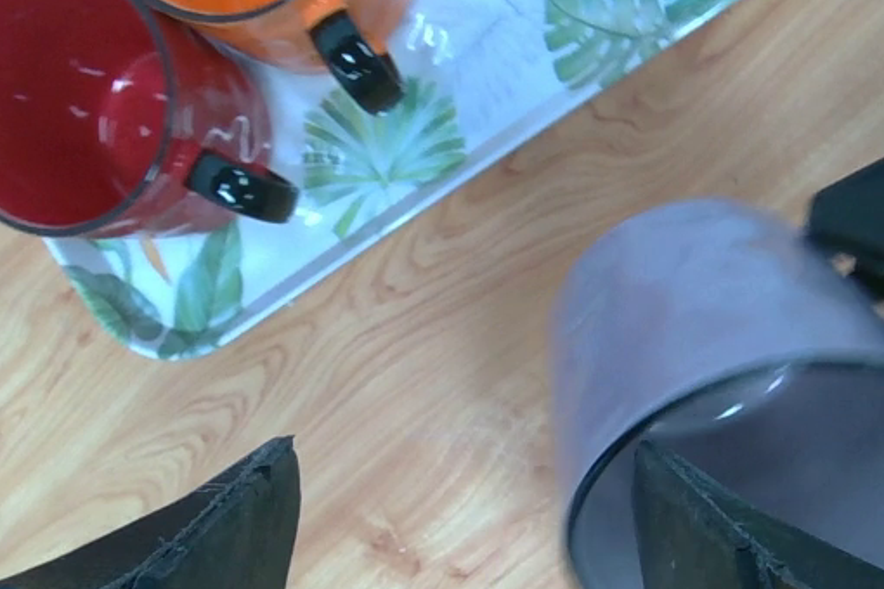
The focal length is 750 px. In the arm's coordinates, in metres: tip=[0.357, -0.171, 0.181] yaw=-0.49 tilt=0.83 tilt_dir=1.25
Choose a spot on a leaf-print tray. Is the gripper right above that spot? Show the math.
Leaf-print tray: at (536, 16)
Going straight down, the gripper lands at: (537, 378)
Error right in the image ≈ -0.001 m
Error up in the image ≈ 0.144 m
Image right, in the arm's axes = (cos(yaw), sin(yaw)) = (cos(-0.49), sin(-0.49)) = (0.882, -0.471)
Image up, in the arm's axes = (-sin(yaw), cos(yaw)) = (0.471, 0.882)
Move = error right × image right + error up × image up = -0.001 × (0.882, -0.471) + 0.144 × (0.471, 0.882) = (0.067, 0.127) m
Target = tip + move = (0.357, -0.171) + (0.067, 0.127) = (0.424, -0.044) m
Length of the move = √(0.067² + 0.127²) = 0.144 m
Lined up (within 0.02 m)? 0.144 ≥ 0.02, so no
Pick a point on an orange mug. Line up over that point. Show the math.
Orange mug: at (302, 4)
Going straight down, the gripper lands at: (537, 378)
Error right in the image ≈ -0.064 m
Error up in the image ≈ 0.120 m
Image right, in the arm's axes = (cos(yaw), sin(yaw)) = (cos(-0.49), sin(-0.49)) = (0.882, -0.471)
Image up, in the arm's axes = (-sin(yaw), cos(yaw)) = (0.471, 0.882)
Move = error right × image right + error up × image up = -0.064 × (0.882, -0.471) + 0.120 × (0.471, 0.882) = (0.000, 0.136) m
Target = tip + move = (0.357, -0.171) + (0.000, 0.136) = (0.357, -0.035) m
Length of the move = √(0.000² + 0.136²) = 0.136 m
Lined up to begin with (within 0.02 m)? 0.136 ≥ 0.02, so no
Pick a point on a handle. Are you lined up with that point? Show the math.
Handle: at (255, 194)
Going straight down, the gripper lands at: (537, 378)
Error right in the image ≈ -0.084 m
Error up in the image ≈ 0.065 m
Image right, in the arm's axes = (cos(yaw), sin(yaw)) = (cos(-0.49), sin(-0.49)) = (0.882, -0.471)
Image up, in the arm's axes = (-sin(yaw), cos(yaw)) = (0.471, 0.882)
Move = error right × image right + error up × image up = -0.084 × (0.882, -0.471) + 0.065 × (0.471, 0.882) = (-0.043, 0.097) m
Target = tip + move = (0.357, -0.171) + (-0.043, 0.097) = (0.314, -0.074) m
Length of the move = √((-0.043)² + 0.097²) = 0.106 m
Lined up (within 0.02 m)? 0.106 ≥ 0.02, so no
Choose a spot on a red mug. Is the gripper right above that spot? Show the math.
Red mug: at (103, 129)
Going straight down, the gripper lands at: (537, 378)
Error right in the image ≈ -0.180 m
Error up in the image ≈ 0.102 m
Image right, in the arm's axes = (cos(yaw), sin(yaw)) = (cos(-0.49), sin(-0.49)) = (0.882, -0.471)
Image up, in the arm's axes = (-sin(yaw), cos(yaw)) = (0.471, 0.882)
Move = error right × image right + error up × image up = -0.180 × (0.882, -0.471) + 0.102 × (0.471, 0.882) = (-0.111, 0.175) m
Target = tip + move = (0.357, -0.171) + (-0.111, 0.175) = (0.246, 0.004) m
Length of the move = √((-0.111)² + 0.175²) = 0.207 m
Lined up (within 0.02 m)? 0.207 ≥ 0.02, so no
